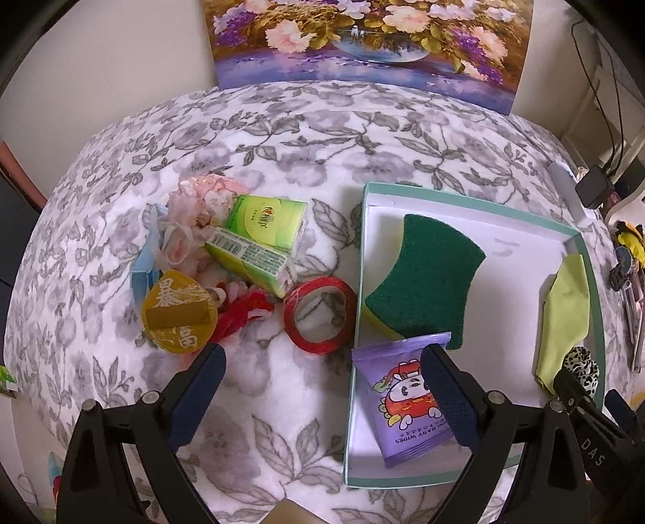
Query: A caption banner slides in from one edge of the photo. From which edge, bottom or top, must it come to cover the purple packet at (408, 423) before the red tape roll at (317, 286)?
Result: Bottom
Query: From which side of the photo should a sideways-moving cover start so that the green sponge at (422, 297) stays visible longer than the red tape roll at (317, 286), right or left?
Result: Left
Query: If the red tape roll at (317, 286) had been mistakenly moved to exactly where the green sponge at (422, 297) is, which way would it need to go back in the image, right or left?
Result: Left
